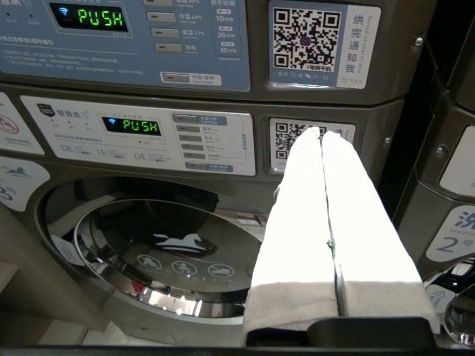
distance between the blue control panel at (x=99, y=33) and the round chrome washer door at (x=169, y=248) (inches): 18
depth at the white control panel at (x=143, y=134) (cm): 45
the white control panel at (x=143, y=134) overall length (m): 0.29
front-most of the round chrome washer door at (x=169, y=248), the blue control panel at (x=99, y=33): blue control panel
